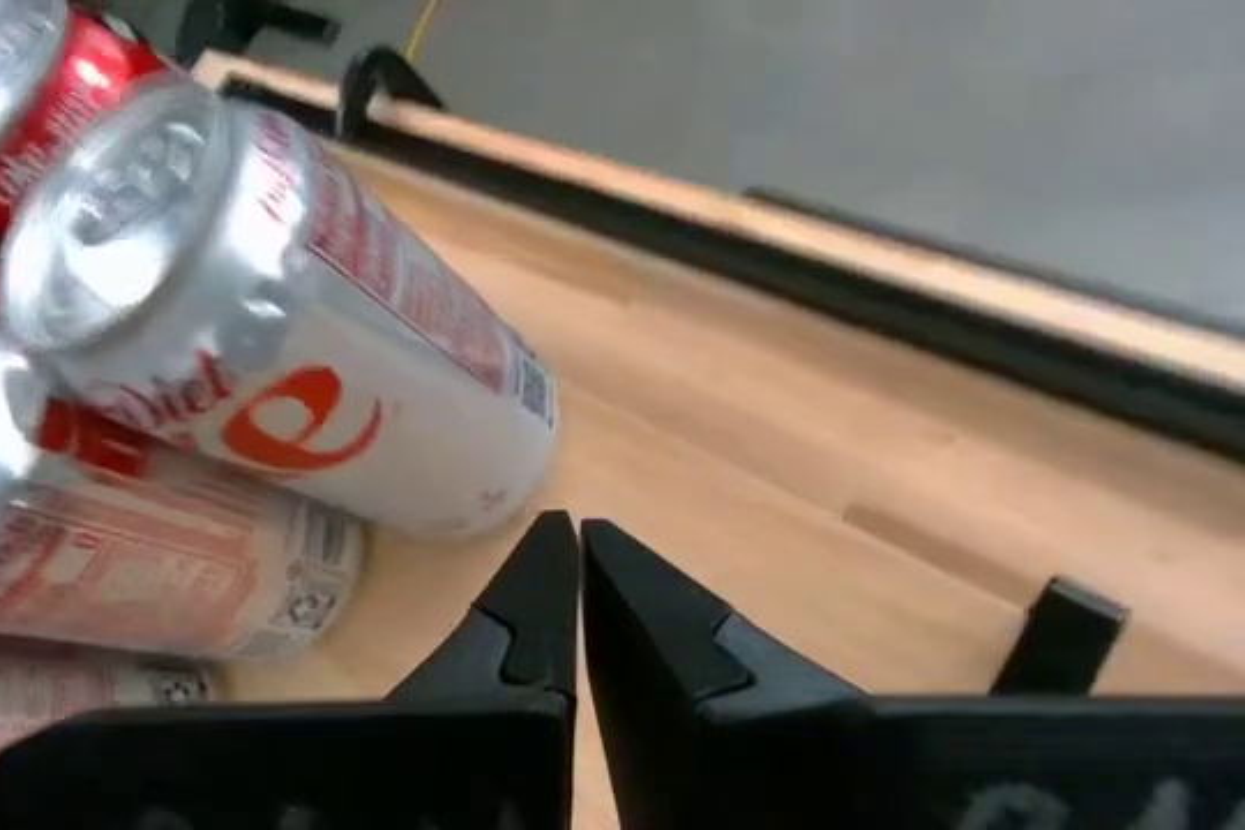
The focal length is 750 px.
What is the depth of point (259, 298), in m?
0.126
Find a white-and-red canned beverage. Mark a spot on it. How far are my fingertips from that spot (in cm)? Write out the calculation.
Where the fingertips would meet: pixel (592, 544), depth ≈ 10.9 cm
White-and-red canned beverage: pixel (243, 312), depth ≈ 12.6 cm
Ahead = object depth - fingertip depth = 12.6 - 10.9 = 1.7 cm
Right of the fingertips ≈ -5.7 cm
Down from the fingertips ≈ -3.6 cm
Distance = √(ahead² + right² + down²) = √(1.7² + (-5.7)² + (-3.6)²) = 7.0 cm
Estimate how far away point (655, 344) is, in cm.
37.7
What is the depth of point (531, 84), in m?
1.736
